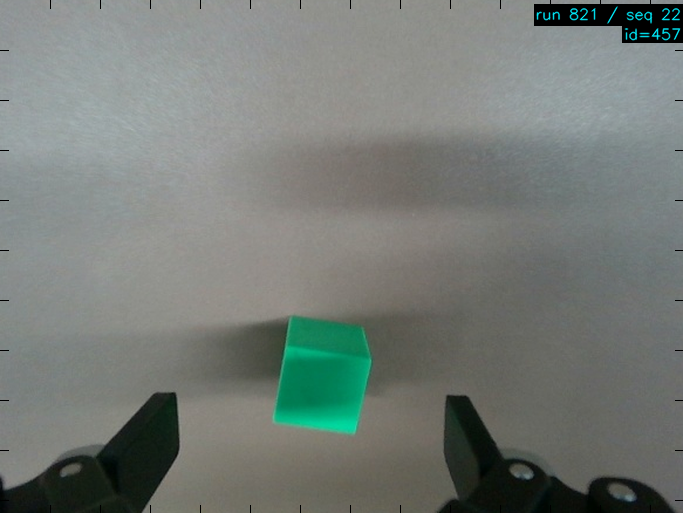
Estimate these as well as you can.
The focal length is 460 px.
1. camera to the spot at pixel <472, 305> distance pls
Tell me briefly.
Around 0.197 m.
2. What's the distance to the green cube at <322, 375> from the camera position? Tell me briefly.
It's about 0.165 m away.
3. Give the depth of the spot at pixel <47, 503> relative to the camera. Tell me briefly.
Close to 0.096 m.
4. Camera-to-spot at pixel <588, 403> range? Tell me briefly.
It's roughly 0.210 m from the lens.
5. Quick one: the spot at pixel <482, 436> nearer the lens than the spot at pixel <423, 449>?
yes
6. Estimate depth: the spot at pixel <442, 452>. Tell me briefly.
That's 0.211 m.
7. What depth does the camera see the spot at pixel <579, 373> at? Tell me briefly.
Somewhere near 0.206 m.
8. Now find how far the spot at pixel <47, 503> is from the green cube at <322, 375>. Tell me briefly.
0.089 m or so.
